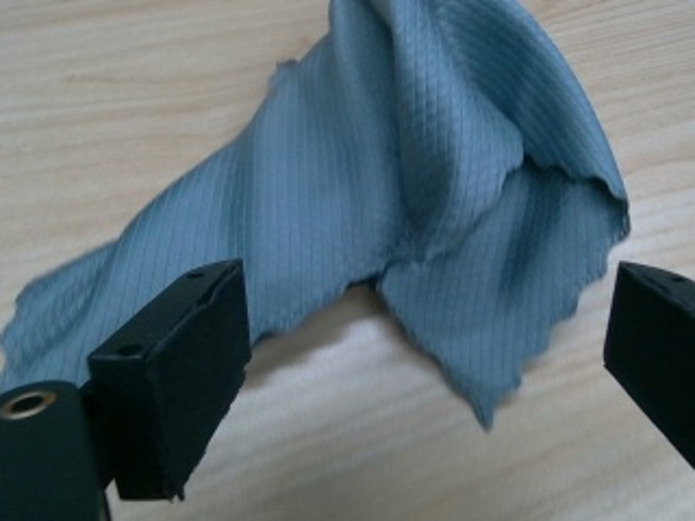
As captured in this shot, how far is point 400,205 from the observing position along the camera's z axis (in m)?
0.14

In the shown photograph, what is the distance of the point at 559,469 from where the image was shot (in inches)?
4.75

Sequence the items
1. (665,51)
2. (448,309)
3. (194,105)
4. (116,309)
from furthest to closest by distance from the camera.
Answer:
(665,51), (194,105), (448,309), (116,309)

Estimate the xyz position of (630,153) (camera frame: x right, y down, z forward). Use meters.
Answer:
(0.113, -0.043, 0.178)

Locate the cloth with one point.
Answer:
(411,183)

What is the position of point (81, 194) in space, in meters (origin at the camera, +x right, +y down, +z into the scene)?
(-0.090, -0.022, 0.166)

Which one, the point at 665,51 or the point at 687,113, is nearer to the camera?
the point at 687,113

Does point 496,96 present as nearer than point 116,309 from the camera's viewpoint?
No

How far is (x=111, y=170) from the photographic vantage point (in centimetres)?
17.1

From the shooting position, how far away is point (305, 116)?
15.4cm

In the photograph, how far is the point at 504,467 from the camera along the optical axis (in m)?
0.12

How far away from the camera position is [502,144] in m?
0.13

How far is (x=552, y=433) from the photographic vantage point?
0.12m

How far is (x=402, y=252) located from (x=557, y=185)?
2.06 inches

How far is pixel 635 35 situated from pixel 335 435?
23.0 centimetres

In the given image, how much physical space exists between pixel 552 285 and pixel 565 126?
0.05m

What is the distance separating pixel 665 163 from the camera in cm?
17.6
